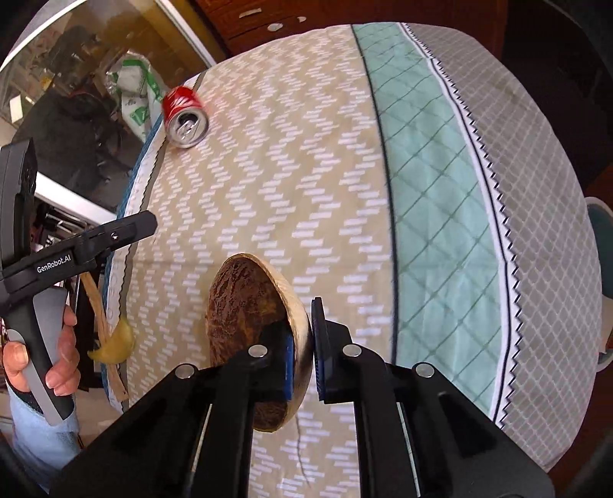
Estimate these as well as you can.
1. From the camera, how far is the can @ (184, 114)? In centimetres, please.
about 21.5 centimetres
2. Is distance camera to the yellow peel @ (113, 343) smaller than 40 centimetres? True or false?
true
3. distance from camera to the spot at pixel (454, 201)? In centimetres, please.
about 14.3 centimetres
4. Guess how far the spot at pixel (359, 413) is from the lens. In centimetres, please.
about 5.4 centimetres
